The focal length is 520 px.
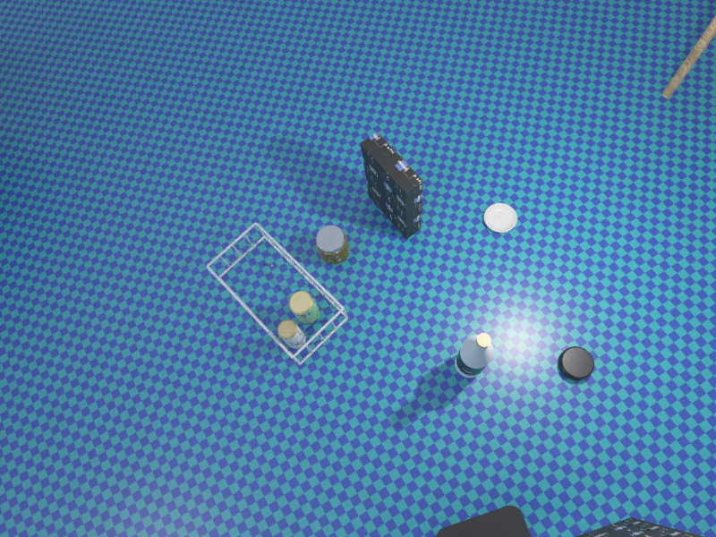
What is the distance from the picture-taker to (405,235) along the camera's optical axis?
1528 millimetres

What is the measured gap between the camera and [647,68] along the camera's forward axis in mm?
1677

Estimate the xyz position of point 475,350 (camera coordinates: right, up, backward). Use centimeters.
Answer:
(26.9, -18.7, -117.8)

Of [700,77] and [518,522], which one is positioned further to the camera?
[700,77]

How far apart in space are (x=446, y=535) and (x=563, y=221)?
0.921m

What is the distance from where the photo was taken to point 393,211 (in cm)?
148.0

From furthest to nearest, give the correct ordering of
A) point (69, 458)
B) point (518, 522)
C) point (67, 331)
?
1. point (67, 331)
2. point (69, 458)
3. point (518, 522)

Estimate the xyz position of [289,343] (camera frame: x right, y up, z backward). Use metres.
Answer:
(-0.184, -0.201, -1.389)

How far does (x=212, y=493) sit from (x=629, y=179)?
58.51 inches

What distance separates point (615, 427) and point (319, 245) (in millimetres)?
908

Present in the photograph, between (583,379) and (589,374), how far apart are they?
0.034 metres

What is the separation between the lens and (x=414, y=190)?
1.299m

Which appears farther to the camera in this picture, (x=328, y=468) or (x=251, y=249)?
(x=251, y=249)

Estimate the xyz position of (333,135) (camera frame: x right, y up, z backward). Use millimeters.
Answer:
(-81, 439, -1702)

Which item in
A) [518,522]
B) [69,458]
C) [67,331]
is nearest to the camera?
[518,522]

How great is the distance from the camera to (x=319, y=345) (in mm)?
1454

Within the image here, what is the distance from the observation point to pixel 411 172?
50.98 inches

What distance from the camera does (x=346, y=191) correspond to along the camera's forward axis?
1.624m

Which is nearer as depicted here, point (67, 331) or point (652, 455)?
point (652, 455)

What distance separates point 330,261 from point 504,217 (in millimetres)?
534

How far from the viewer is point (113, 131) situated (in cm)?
179.5

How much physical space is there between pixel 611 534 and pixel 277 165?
1.334 meters

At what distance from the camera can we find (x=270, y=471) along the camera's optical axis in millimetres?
1358
